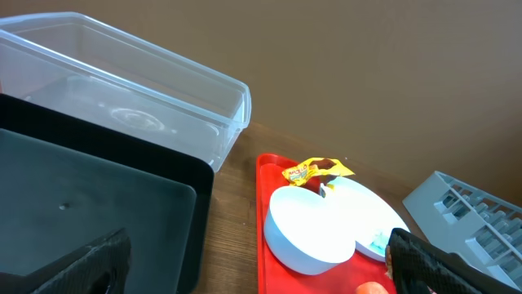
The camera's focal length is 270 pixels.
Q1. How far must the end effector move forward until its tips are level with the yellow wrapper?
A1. 12.1 inches

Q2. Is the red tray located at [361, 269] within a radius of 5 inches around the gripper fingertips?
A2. no

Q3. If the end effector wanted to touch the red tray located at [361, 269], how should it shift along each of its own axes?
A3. 5.4 inches to the right, then 9.3 inches down, then 7.1 inches forward

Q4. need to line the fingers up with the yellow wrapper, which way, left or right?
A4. right

